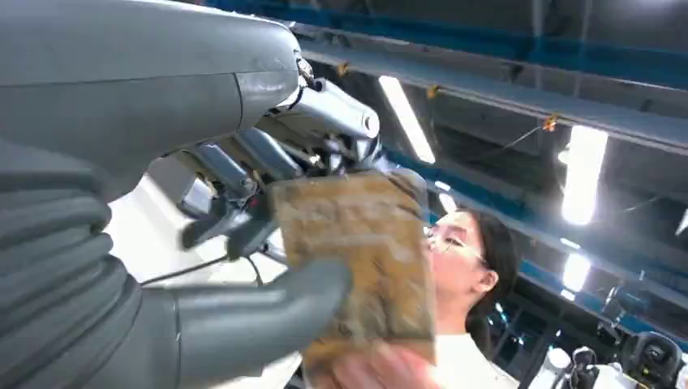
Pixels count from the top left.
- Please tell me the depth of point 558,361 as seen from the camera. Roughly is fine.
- It's 168 cm away.
